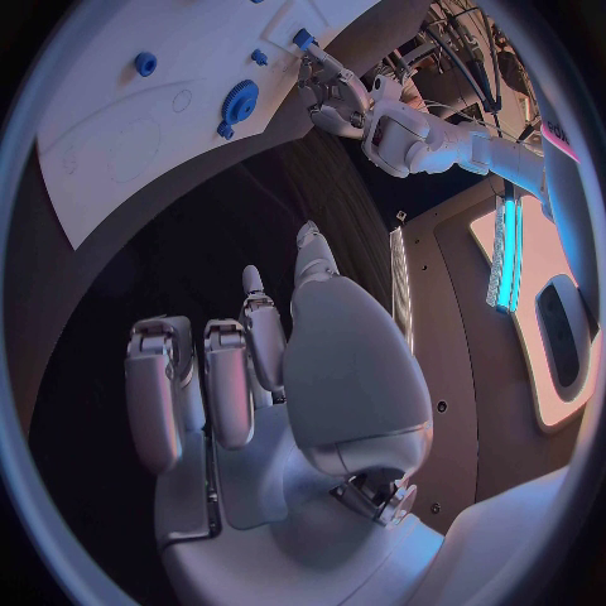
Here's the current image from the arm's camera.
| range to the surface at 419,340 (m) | 1.42 |
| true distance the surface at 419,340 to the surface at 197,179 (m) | 1.88 |
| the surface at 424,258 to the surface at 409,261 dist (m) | 0.24 |
